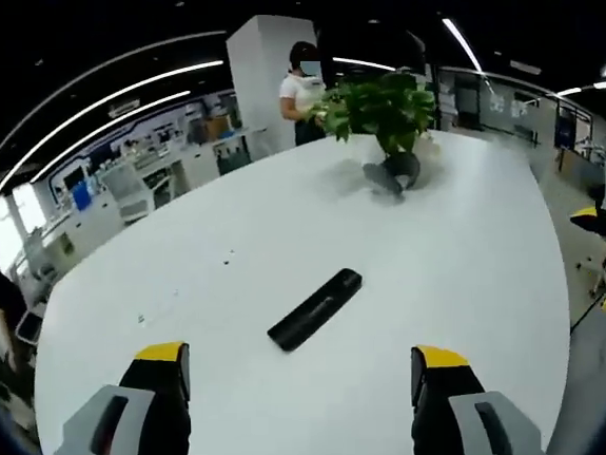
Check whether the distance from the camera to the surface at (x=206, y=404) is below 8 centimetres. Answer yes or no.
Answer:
no
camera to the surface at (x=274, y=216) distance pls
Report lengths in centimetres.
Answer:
About 51.7 centimetres from the camera.
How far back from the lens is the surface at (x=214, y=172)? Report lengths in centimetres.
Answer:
The camera is 236.3 centimetres from the surface at (x=214, y=172).
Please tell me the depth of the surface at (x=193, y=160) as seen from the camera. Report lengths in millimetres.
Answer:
I'd estimate 2173 millimetres.
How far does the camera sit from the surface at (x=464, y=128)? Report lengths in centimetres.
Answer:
Maybe 319.4 centimetres.
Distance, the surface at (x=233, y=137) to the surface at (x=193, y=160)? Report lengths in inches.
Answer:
It's about 21.7 inches.
